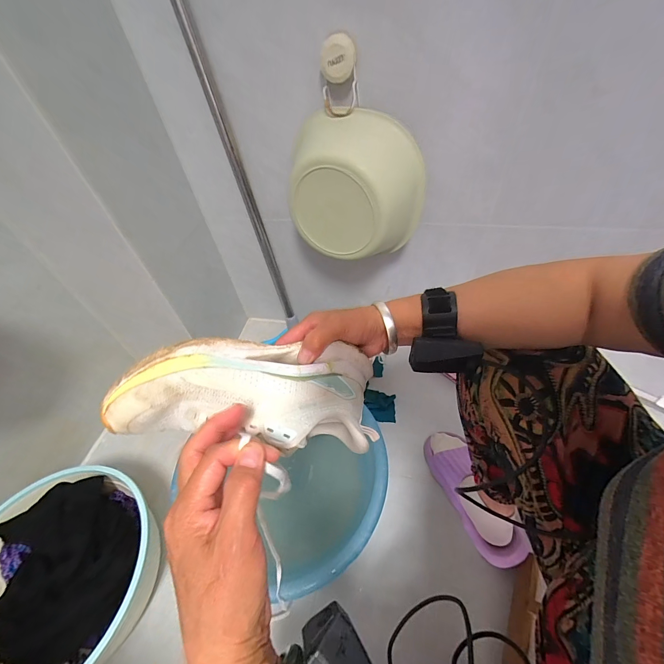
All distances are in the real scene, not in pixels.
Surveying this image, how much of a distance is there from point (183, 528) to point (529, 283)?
35.5 cm

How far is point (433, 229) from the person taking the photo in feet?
2.301

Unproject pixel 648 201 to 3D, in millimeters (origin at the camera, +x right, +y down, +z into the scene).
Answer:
(584, -238, 580)

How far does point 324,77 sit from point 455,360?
1.695 feet

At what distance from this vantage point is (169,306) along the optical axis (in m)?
0.716

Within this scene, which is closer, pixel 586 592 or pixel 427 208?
pixel 586 592

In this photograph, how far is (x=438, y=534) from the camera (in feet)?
1.961

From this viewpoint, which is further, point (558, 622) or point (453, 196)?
point (453, 196)

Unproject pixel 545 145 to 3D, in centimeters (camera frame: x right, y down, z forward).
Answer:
(39.0, -33.7, 58.0)

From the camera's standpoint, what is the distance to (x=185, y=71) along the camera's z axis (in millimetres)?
591

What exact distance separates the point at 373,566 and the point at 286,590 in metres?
0.195

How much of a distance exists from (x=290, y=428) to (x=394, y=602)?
500 millimetres

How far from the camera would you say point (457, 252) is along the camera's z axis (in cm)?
73.7

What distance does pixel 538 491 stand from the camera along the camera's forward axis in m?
0.353

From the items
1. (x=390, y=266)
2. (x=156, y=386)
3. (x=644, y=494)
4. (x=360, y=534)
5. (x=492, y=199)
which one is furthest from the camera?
(x=390, y=266)

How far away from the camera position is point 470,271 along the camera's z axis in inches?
30.35

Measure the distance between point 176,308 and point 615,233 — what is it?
3.092 feet

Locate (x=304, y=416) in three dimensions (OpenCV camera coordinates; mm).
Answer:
(-24, 79, 285)

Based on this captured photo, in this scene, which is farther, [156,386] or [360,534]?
[360,534]

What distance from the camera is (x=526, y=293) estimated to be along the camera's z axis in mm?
310

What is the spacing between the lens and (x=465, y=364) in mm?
318

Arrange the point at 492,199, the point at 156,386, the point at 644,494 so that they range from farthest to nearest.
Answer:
the point at 492,199
the point at 156,386
the point at 644,494

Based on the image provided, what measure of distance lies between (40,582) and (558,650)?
738 mm
